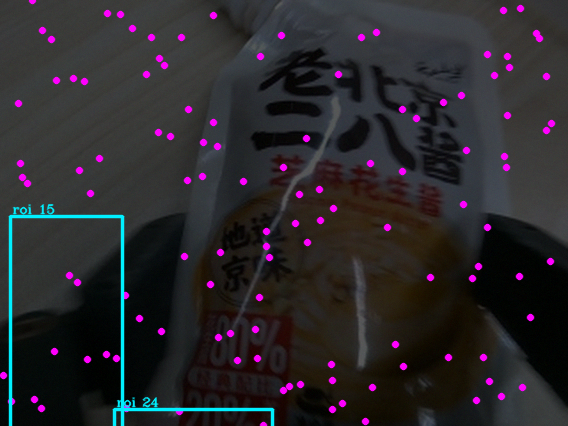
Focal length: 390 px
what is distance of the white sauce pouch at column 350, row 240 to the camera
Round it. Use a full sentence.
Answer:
Along the camera's viewing axis, the white sauce pouch at column 350, row 240 is 0.09 metres out.
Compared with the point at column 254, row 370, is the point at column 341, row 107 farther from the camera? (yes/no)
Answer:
Yes
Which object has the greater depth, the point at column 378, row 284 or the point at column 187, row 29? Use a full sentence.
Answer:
Looking at the point at column 378, row 284 and the point at column 187, row 29, the one further back is the point at column 187, row 29.
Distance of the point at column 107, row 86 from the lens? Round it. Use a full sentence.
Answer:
Looking through the camera, the point at column 107, row 86 is about 0.13 metres away.
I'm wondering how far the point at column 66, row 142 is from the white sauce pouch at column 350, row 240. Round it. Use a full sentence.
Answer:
The distance from the white sauce pouch at column 350, row 240 to the point at column 66, row 142 is 0.09 metres.
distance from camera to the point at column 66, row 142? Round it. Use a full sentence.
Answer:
Along the camera's viewing axis, the point at column 66, row 142 is 0.12 metres out.
